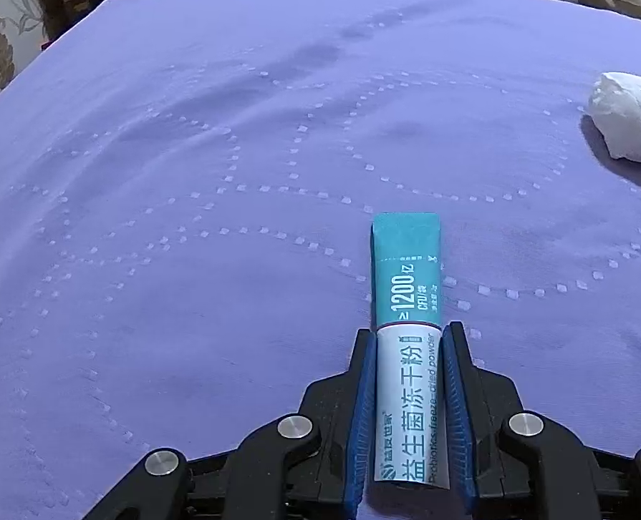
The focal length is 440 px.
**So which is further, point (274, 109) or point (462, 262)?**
point (274, 109)

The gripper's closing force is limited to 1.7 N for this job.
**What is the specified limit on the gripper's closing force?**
The closing force is limited to 1.7 N.

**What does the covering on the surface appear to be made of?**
It appears to be made of fabric.

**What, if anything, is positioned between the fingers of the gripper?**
A slim printed packet

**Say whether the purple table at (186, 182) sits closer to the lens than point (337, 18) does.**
yes

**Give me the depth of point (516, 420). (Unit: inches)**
2.9 in

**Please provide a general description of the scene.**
A slim teal and white packet with printed text lies between two black and blue gripper fingers at the lower part of the view. The surface beneath is covered in purple material with curving lines of small pale squares. A crumpled white object rests near the right edge, and a patterned area is partly visible in the upper left corner.

